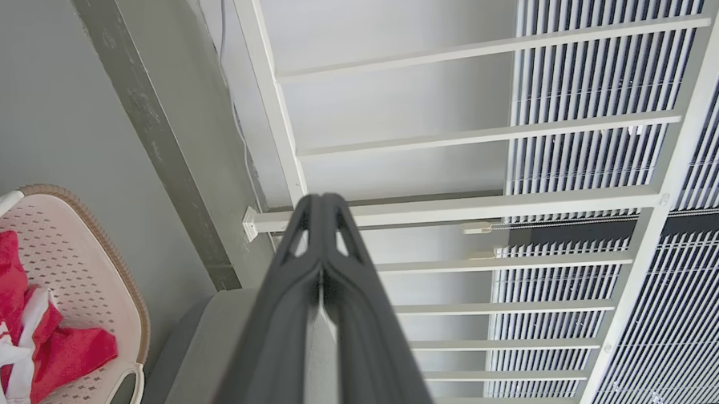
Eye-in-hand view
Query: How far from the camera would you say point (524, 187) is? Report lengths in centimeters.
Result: Point (524, 187) sits about 101.4 cm away.
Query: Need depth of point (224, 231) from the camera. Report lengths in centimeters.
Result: Looks like 89.5 cm.
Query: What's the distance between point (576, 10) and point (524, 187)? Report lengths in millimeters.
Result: My estimate is 413 mm.
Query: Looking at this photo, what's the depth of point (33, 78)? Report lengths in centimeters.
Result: Somewhere near 48.3 cm.
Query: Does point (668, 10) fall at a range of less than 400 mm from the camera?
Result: No.
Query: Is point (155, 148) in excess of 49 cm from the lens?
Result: Yes.
